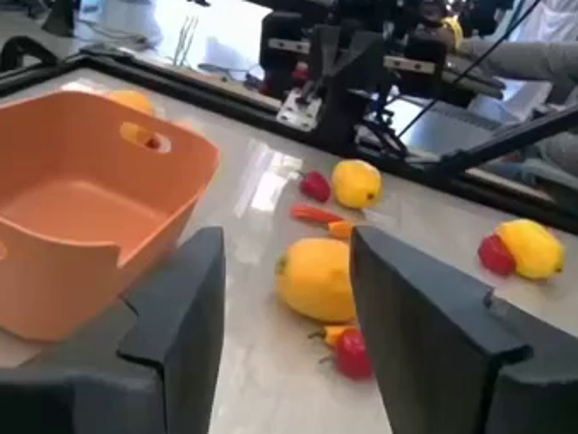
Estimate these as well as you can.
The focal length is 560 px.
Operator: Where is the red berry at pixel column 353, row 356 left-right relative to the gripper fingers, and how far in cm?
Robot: 6.2 centimeters to the right
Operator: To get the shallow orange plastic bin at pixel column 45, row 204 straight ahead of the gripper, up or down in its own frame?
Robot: down
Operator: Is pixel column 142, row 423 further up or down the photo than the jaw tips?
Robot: down
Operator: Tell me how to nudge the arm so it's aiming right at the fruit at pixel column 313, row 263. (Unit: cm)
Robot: 4.1 centimeters to the right / 13.8 centimeters down
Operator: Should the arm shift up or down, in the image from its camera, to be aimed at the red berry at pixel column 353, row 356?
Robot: down
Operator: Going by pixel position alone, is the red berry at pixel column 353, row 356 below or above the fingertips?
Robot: below
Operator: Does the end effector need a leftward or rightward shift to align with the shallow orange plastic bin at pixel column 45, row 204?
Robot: left
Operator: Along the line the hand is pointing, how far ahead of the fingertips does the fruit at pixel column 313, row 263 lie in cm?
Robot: 23.6 centimeters
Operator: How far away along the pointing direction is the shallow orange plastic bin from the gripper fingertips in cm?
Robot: 29.6 centimeters
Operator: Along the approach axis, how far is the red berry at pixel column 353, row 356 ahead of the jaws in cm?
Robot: 18.8 centimeters
